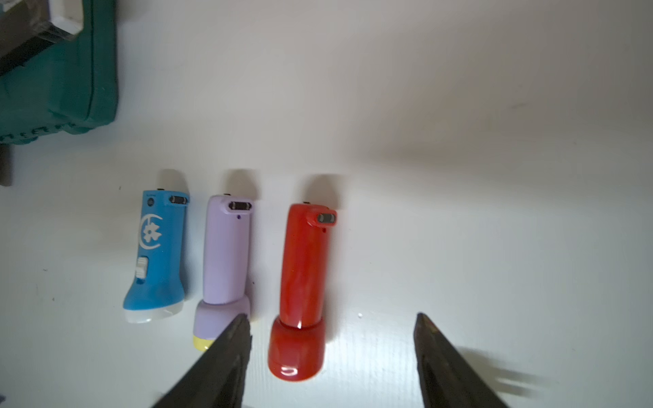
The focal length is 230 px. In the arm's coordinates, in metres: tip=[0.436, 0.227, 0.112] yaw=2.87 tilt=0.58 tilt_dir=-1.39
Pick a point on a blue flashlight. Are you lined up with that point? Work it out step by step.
Blue flashlight: at (155, 254)
Spot straight below the gripper: (366, 271)
Offset right in the image: about -0.199 m
Offset up in the image: about 0.006 m
Image right, in the arm's axes = (cos(yaw), sin(yaw)) = (cos(2.87), sin(2.87)) = (-0.963, 0.268)
Image up, in the arm's axes = (-sin(yaw), cos(yaw)) = (-0.268, -0.963)
Move = offset right * image right + offset up * image up = -0.199 * (-0.963, 0.268) + 0.006 * (-0.268, -0.963) = (0.190, -0.059) m
Goal = tip + move = (0.436, 0.227) + (0.190, -0.059) = (0.626, 0.168) m
Length of the move = sqrt(0.190^2 + (-0.059)^2) = 0.199 m
Lined up (within 0.02 m)? 0.199 >= 0.02, so no
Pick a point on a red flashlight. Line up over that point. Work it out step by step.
Red flashlight: at (304, 268)
Spot straight below the gripper: (366, 271)
Offset right in the image: about -0.044 m
Offset up in the image: about 0.005 m
Image right, in the arm's axes = (cos(yaw), sin(yaw)) = (cos(2.87), sin(2.87)) = (-0.963, 0.268)
Image up, in the arm's axes = (-sin(yaw), cos(yaw)) = (-0.268, -0.963)
Move = offset right * image right + offset up * image up = -0.044 * (-0.963, 0.268) + 0.005 * (-0.268, -0.963) = (0.041, -0.017) m
Goal = tip + move = (0.436, 0.227) + (0.041, -0.017) = (0.477, 0.210) m
Length of the move = sqrt(0.041^2 + (-0.017)^2) = 0.044 m
Lined up to begin with (within 0.02 m)? 0.044 >= 0.02, so no
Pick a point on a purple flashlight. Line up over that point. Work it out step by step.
Purple flashlight: at (225, 254)
Spot straight below the gripper: (366, 271)
Offset right in the image: about -0.119 m
Offset up in the image: about 0.010 m
Image right, in the arm's axes = (cos(yaw), sin(yaw)) = (cos(2.87), sin(2.87)) = (-0.963, 0.268)
Image up, in the arm's axes = (-sin(yaw), cos(yaw)) = (-0.268, -0.963)
Move = offset right * image right + offset up * image up = -0.119 * (-0.963, 0.268) + 0.010 * (-0.268, -0.963) = (0.112, -0.042) m
Goal = tip + move = (0.436, 0.227) + (0.112, -0.042) = (0.548, 0.185) m
Length of the move = sqrt(0.112^2 + (-0.042)^2) = 0.120 m
Lined up to begin with (within 0.02 m)? 0.120 >= 0.02, so no
